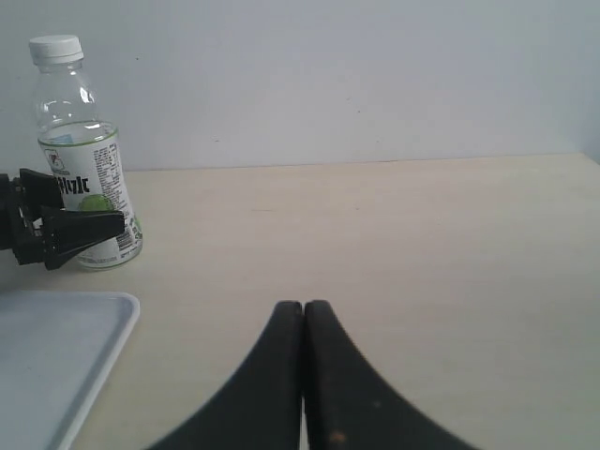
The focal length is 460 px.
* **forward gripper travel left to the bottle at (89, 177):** 30.1 cm
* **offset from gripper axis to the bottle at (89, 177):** 18.6 cm left, then 4.8 cm down
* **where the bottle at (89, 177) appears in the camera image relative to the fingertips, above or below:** above
